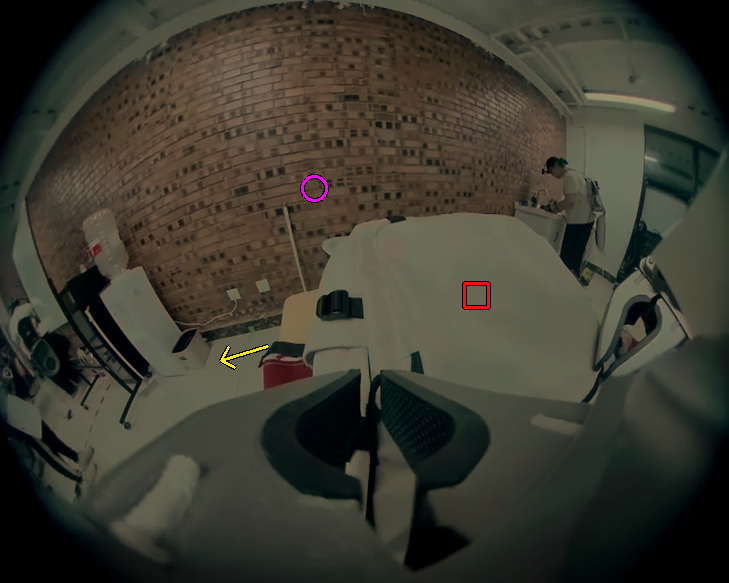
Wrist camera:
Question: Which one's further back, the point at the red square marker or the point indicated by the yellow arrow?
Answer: Depth comparison of the point at the red square marker and the point indicated by the yellow arrow: the farther is the point indicated by the yellow arrow.

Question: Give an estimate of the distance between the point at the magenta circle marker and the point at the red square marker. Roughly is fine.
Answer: Straight-line distance, the point at the magenta circle marker to the point at the red square marker: 1109 mm.

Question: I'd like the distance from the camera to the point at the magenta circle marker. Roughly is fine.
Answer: The point at the magenta circle marker has a depth from the camera of 959 mm.

